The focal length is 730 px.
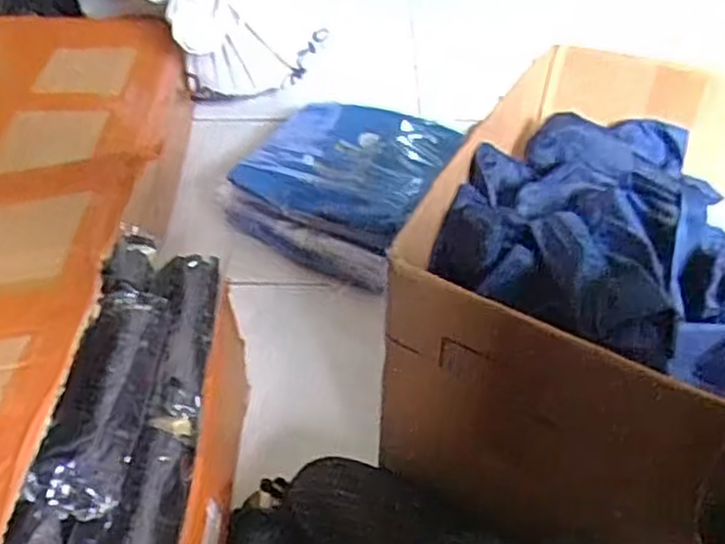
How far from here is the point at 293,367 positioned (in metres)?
0.885

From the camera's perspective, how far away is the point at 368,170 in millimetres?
972

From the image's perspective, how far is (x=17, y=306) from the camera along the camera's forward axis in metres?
0.479

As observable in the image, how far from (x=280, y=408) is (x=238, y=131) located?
1.839 ft

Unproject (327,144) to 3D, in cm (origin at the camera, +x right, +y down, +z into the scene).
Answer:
(-4.9, -17.7, 101.4)

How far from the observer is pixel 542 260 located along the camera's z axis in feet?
1.813

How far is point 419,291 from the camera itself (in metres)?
0.495

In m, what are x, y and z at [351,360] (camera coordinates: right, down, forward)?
(-0.013, 0.108, 0.886)

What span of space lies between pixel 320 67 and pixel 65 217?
0.731 metres

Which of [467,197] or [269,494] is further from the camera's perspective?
[269,494]

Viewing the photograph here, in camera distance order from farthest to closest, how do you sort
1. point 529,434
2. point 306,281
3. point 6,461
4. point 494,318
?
point 306,281, point 529,434, point 494,318, point 6,461

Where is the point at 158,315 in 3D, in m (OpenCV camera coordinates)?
(-0.170, 0.036, 0.597)

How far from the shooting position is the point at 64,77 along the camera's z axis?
998 millimetres

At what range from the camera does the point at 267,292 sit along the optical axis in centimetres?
95.0

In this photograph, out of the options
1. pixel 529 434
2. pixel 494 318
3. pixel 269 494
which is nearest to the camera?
pixel 494 318

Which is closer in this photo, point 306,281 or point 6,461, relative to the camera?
point 6,461

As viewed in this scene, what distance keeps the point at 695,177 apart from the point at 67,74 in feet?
2.641

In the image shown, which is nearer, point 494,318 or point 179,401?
point 494,318

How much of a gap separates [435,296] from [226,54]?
71.1cm

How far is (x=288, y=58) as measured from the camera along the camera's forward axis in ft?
3.705

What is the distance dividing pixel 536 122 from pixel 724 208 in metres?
0.191

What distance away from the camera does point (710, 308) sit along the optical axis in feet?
2.030

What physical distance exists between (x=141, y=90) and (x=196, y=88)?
0.280 ft
